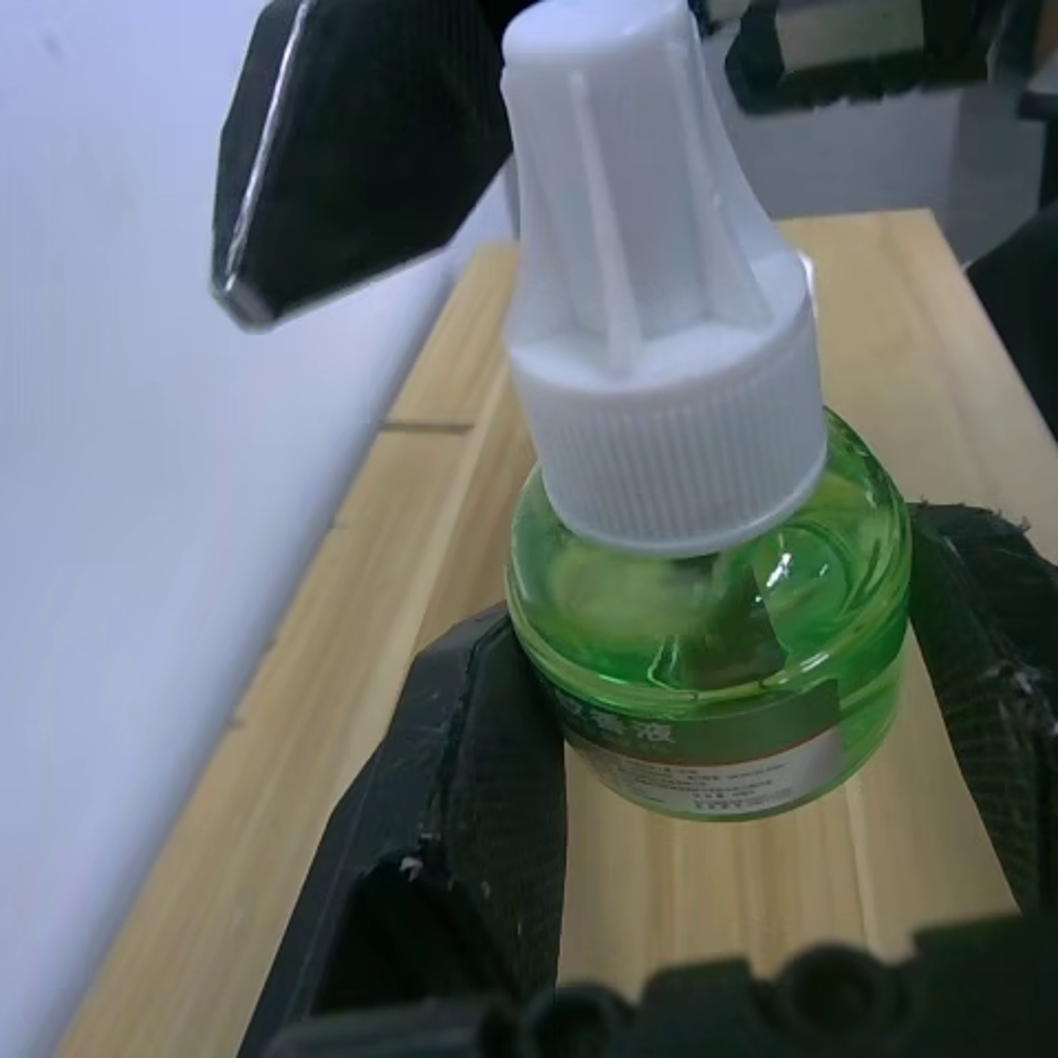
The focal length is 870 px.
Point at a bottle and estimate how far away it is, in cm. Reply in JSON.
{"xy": [708, 571], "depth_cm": 7.5}
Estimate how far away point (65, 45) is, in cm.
25.0
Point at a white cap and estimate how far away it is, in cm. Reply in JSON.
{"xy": [660, 325], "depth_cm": 6.4}
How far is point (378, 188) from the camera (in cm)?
9.4
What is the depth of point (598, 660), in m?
0.078
